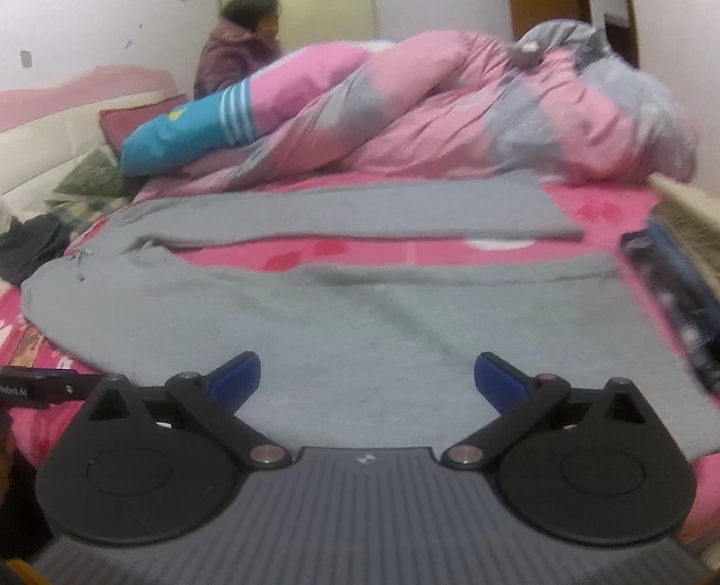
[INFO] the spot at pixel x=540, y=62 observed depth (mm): 618
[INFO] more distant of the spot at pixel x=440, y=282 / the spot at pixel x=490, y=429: spot at pixel x=440, y=282
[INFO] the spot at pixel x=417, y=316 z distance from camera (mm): 276
